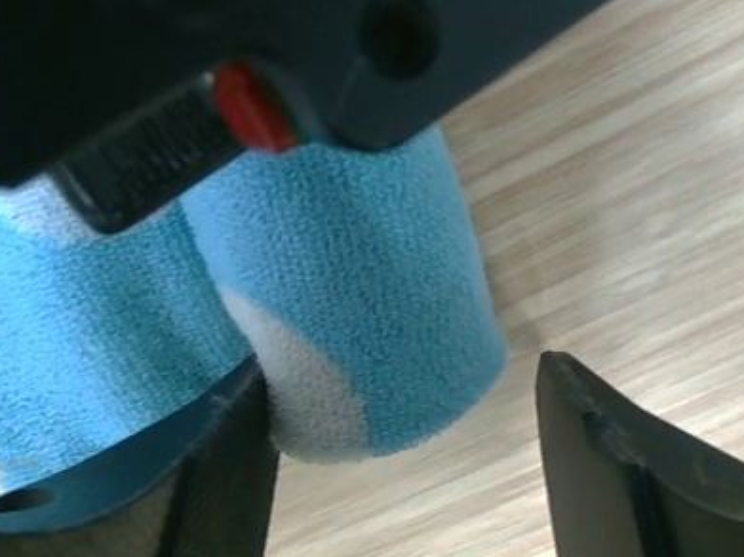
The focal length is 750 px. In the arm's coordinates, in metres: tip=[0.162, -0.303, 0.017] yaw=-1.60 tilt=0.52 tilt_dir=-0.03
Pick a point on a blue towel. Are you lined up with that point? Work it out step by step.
Blue towel: pixel (4, 343)
Where the gripper would land: (418, 363)
Offset right in the image ≈ -0.080 m
Offset up in the image ≈ 0.007 m
Image right, in the arm's axes = (cos(yaw), sin(yaw)) = (cos(-1.60), sin(-1.60)) = (-0.029, -1.000)
Image up, in the arm's axes = (-sin(yaw), cos(yaw)) = (1.000, -0.029)
Move = offset right * image right + offset up * image up = -0.080 * (-0.029, -1.000) + 0.007 * (1.000, -0.029) = (0.009, 0.080) m
Goal = tip + move = (0.162, -0.303) + (0.009, 0.080) = (0.171, -0.223) m
Length of the move = sqrt(0.009^2 + 0.080^2) = 0.081 m
Lined up (within 0.02 m)? 0.081 >= 0.02, so no
